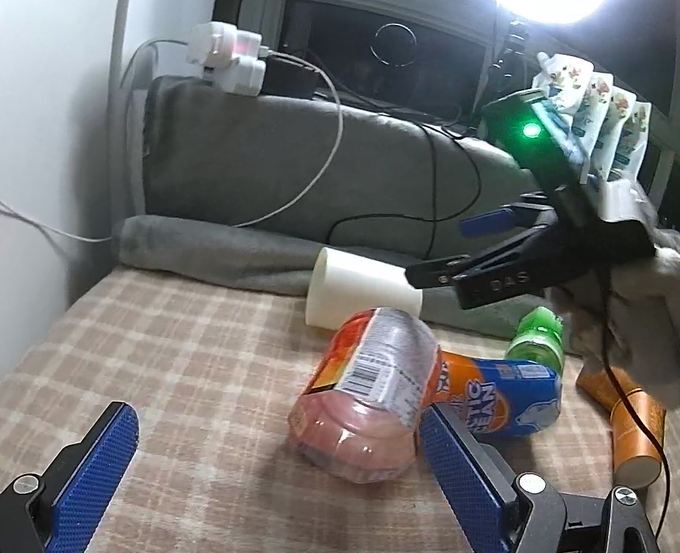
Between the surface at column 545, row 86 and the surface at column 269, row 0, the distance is 30.8 inches.
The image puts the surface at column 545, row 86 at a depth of 20.6 inches.
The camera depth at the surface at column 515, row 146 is 6.9 inches.
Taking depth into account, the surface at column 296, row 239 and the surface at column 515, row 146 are 10.2 inches apart.
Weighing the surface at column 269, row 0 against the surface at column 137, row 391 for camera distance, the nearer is the surface at column 137, row 391.
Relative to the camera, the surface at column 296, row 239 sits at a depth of 15.4 inches.
